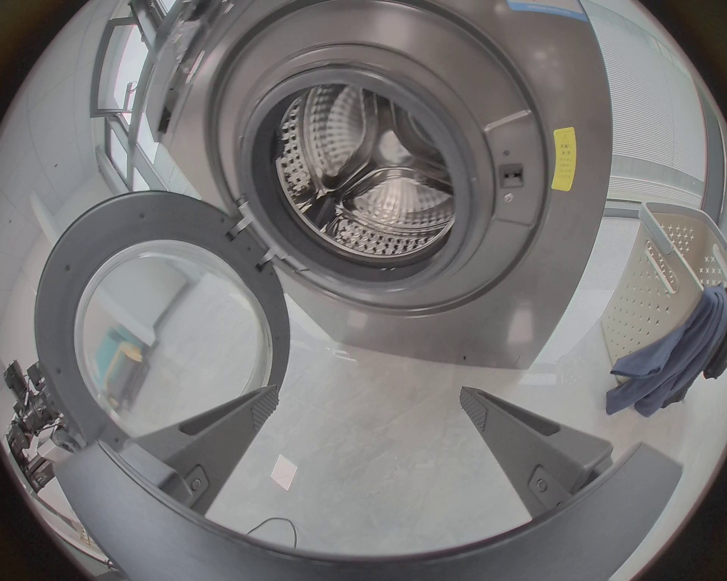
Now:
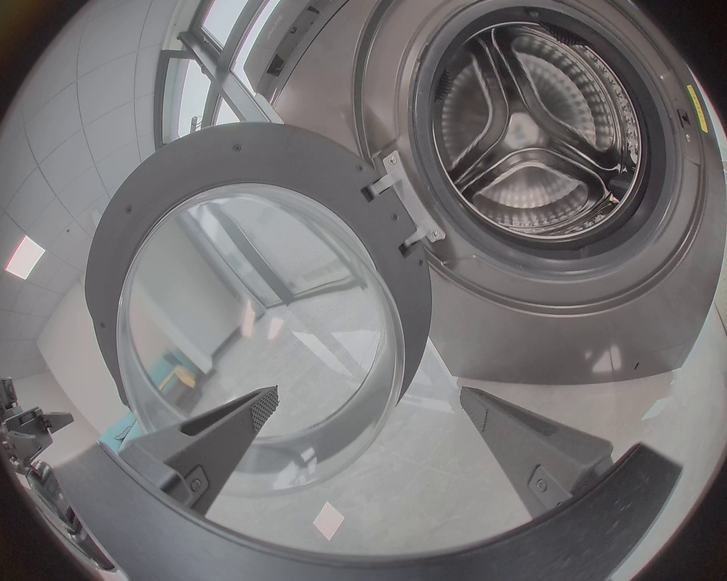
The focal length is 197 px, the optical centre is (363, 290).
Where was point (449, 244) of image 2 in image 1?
[291, 261]
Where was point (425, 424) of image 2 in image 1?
[313, 377]
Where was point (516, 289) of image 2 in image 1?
[340, 293]
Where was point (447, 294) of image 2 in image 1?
[300, 289]
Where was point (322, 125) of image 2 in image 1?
[200, 175]
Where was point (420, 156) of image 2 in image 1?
[258, 208]
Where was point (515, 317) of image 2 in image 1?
[348, 309]
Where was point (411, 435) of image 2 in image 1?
[304, 385]
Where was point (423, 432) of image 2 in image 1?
[312, 382]
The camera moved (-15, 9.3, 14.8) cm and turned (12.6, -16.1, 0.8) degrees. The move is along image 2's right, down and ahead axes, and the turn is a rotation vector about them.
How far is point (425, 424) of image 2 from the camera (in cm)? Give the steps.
Same point in image 1: (313, 377)
Lens distortion: too large to triangulate
Depth ≈ 43.0 cm
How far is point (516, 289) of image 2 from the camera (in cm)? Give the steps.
Same point in image 1: (340, 293)
Lens distortion: too large to triangulate
Depth ≈ 23.7 cm
